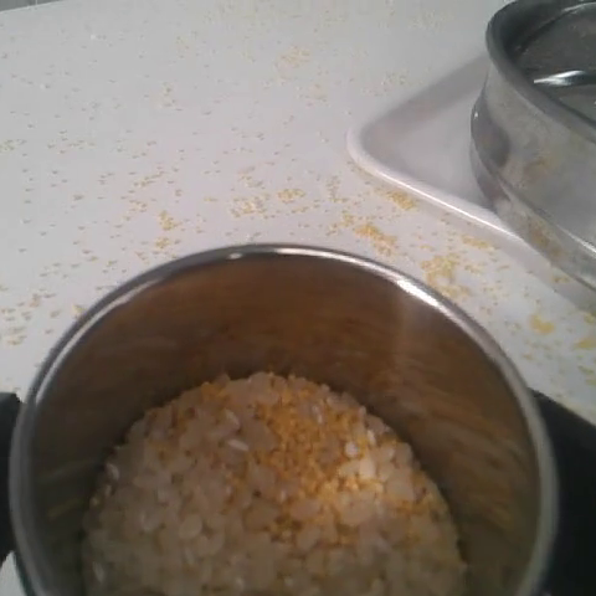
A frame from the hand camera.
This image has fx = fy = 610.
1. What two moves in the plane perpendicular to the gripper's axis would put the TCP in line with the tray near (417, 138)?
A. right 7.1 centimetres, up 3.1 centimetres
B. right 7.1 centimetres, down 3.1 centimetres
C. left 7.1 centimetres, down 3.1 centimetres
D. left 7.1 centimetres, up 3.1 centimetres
A. right 7.1 centimetres, up 3.1 centimetres
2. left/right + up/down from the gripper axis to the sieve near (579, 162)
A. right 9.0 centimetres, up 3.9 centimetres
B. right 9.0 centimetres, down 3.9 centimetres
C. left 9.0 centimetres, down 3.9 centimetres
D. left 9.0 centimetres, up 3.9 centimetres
A. right 9.0 centimetres, up 3.9 centimetres
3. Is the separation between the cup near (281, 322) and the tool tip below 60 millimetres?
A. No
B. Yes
B. Yes
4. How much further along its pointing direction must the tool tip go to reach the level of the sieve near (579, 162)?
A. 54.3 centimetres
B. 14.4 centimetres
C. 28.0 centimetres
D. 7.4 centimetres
D. 7.4 centimetres
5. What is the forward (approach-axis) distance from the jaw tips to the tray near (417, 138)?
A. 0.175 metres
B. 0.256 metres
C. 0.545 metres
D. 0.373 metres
A. 0.175 metres
